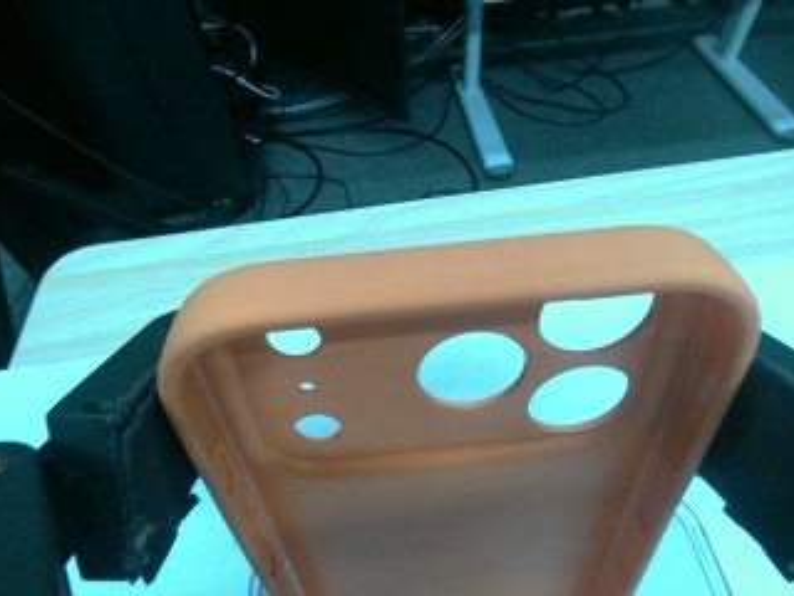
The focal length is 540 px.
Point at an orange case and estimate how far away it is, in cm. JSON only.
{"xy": [455, 500], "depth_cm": 9.2}
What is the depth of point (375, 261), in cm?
6.4
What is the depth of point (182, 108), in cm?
104.9
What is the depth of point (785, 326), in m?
0.231
